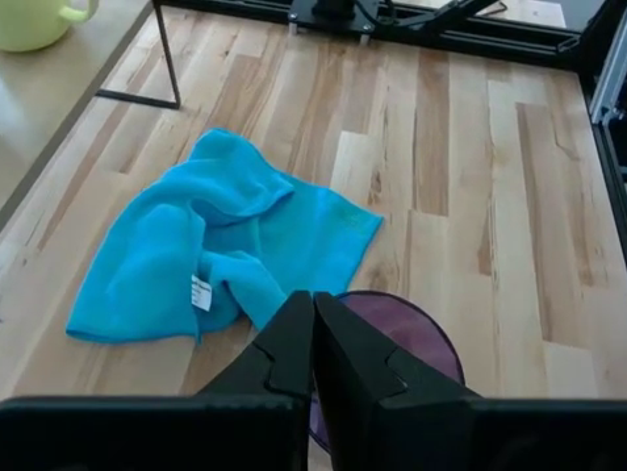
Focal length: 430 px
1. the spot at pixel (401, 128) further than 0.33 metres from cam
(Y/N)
Y.
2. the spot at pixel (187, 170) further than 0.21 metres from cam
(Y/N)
Y.
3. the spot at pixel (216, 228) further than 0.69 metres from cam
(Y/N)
N.
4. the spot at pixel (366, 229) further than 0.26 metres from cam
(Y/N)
Y.
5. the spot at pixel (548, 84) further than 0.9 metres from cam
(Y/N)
N.
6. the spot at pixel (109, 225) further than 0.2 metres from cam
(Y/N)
Y.
